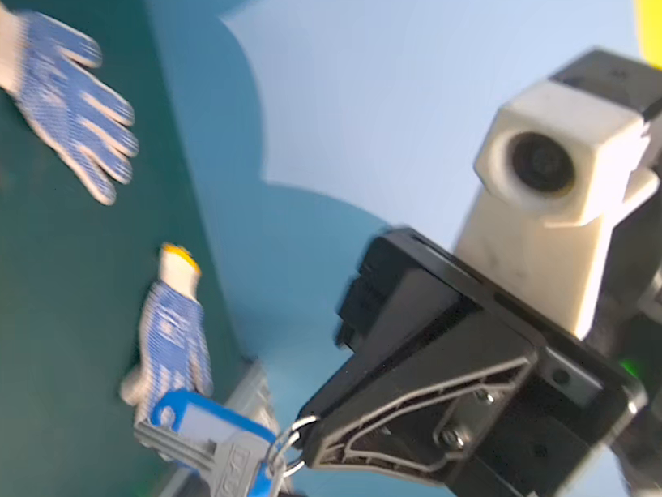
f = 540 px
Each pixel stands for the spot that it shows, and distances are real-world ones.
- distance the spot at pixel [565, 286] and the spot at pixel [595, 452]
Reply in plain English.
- Straight-line distance, the spot at pixel [565, 286] to the spot at pixel [595, 452]: 2.0 in.
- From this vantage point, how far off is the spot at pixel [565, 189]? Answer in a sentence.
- The estimated depth of the spot at pixel [565, 189] from the camera is 7.3 in.
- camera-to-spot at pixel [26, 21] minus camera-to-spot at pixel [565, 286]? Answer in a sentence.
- In this image, the spot at pixel [26, 21] is behind the spot at pixel [565, 286] by roughly 8.6 in.
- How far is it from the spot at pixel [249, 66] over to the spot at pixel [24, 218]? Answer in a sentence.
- The segment joining the spot at pixel [249, 66] and the spot at pixel [24, 218] has a length of 15.5 in.
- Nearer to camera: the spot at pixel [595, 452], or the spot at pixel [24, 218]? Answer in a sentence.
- Between the spot at pixel [595, 452] and the spot at pixel [24, 218], the one that comes first in depth is the spot at pixel [595, 452].
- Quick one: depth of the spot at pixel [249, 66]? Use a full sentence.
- The camera's distance to the spot at pixel [249, 66] comes out to 28.2 in.
